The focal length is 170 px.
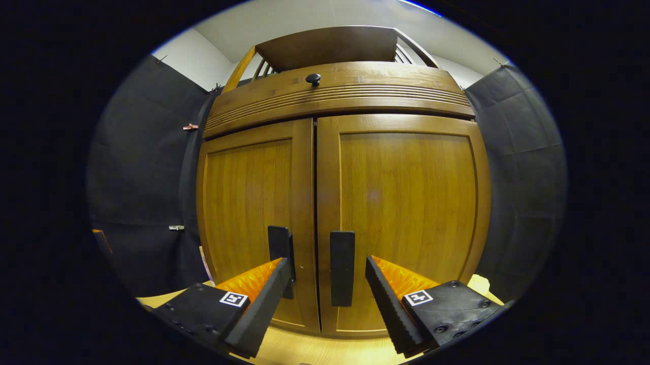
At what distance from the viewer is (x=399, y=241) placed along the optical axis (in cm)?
19.3

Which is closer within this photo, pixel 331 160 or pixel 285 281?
pixel 285 281

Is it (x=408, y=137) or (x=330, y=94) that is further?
(x=330, y=94)

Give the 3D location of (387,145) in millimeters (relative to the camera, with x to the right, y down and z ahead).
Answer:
(84, -63, 202)

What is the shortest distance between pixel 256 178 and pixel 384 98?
248mm

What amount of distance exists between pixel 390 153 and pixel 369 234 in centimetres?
12.7

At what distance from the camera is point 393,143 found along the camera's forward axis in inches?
7.88

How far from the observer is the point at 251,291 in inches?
3.01

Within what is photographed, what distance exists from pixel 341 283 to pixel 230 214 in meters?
0.223

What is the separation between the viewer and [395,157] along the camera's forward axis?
19.9 cm

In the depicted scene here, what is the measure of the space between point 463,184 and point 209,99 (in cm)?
139.7

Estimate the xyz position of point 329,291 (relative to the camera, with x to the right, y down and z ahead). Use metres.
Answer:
(0.006, 0.189, 0.208)

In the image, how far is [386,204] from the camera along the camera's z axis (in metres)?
0.200

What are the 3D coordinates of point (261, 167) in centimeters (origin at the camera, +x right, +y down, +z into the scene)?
(-10.3, -3.4, 24.3)

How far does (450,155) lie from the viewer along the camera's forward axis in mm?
180

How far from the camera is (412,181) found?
194 mm

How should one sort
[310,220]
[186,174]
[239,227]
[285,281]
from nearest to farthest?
[285,281] < [310,220] < [239,227] < [186,174]

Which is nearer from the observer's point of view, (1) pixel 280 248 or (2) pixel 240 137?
(1) pixel 280 248

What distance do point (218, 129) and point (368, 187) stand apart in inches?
12.58

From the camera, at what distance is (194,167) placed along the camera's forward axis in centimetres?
72.6

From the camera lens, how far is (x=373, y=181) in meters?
0.205

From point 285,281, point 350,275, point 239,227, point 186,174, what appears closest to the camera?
point 285,281

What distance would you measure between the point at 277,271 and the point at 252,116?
281 mm
